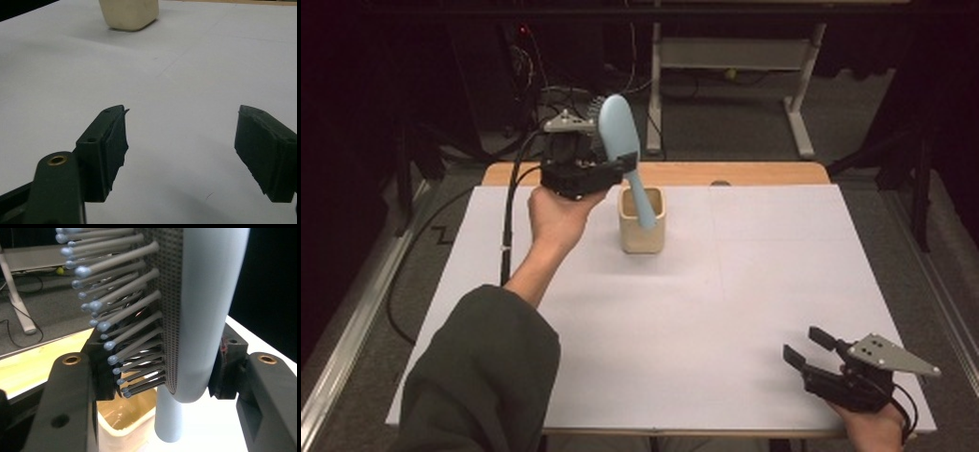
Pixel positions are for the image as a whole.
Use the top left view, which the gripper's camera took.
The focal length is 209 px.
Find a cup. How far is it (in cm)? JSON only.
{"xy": [129, 12], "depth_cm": 32.4}
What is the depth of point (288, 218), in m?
0.116
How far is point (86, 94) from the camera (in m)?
0.229
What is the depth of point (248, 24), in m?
0.318
